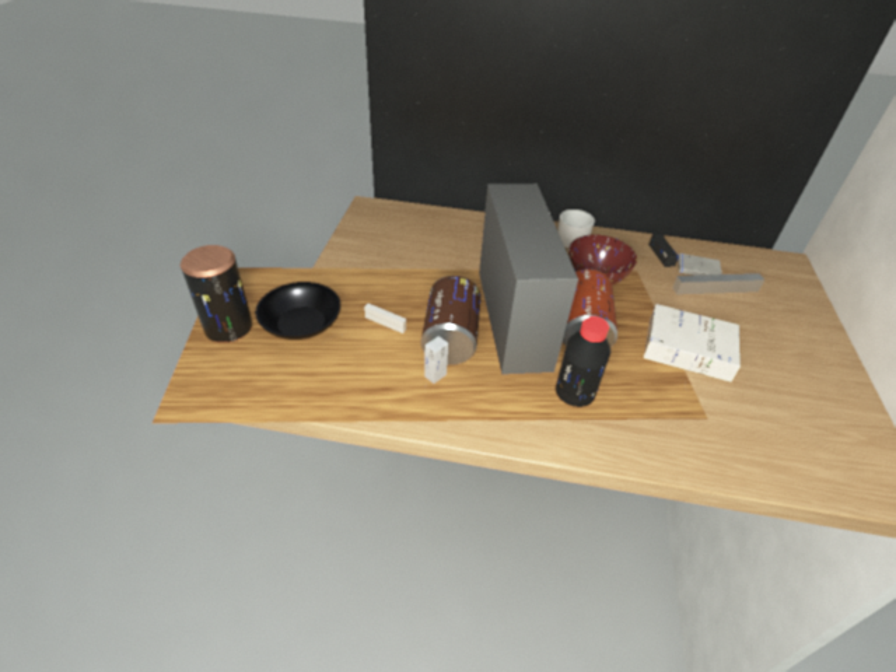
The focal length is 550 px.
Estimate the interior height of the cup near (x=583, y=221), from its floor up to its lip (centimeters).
4cm.
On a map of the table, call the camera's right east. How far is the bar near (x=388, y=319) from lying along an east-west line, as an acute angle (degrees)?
29 degrees.
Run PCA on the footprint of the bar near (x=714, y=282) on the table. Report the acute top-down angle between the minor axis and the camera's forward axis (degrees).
6 degrees.
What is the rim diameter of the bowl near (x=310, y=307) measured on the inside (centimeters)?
11cm.
